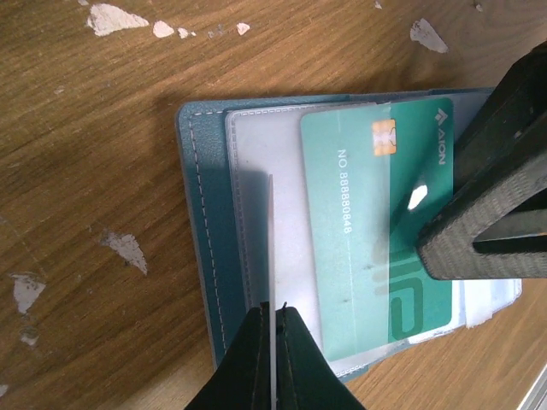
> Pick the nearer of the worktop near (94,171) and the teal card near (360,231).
the worktop
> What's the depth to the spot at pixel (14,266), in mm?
About 79mm.
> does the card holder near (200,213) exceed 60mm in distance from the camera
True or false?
true
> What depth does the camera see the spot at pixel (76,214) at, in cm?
Roughly 8.4cm.
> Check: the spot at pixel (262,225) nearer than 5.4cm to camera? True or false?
false
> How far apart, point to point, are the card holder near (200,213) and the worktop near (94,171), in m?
About 0.029m apart.
